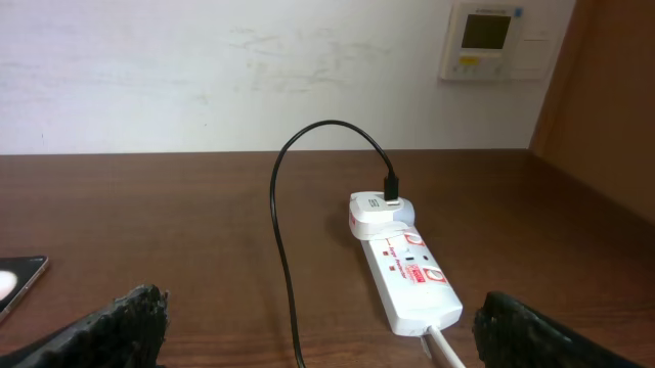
Operator: Find the left/right offset of the phone relative to the tips of the gripper.
Robot: 0.299 meters to the left.
Operator: how far ahead of the gripper tips is the phone along its axis
Robot: 0.186 meters.
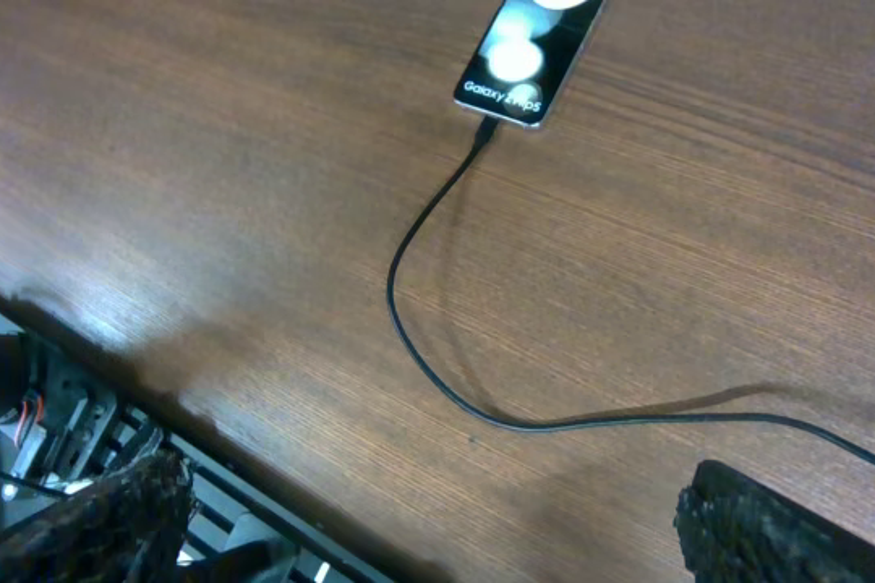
Operator: Find the left/right offset of the phone relative to the tips of the gripper.
Robot: 0.053 meters to the right.
Operator: how far ahead of the gripper tips is the phone along its axis
Robot: 0.336 meters.
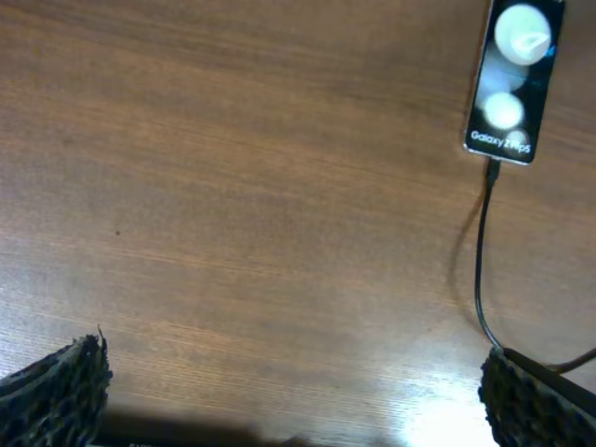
Operator: Find the left/right offset of the phone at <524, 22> relative to the tips of the gripper.
Robot: 0.207 meters to the right.
Operator: how far ahead of the gripper tips is the phone along its axis
Robot: 0.350 meters.
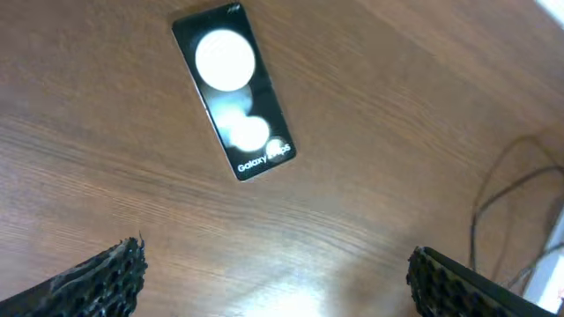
Operator: Find the left/right offset of the phone at <214, 36> relative to the tips of the gripper.
Robot: 0.063 meters to the left.
Operator: how far ahead of the gripper tips is the phone at <214, 36> along its axis
Robot: 0.216 meters.
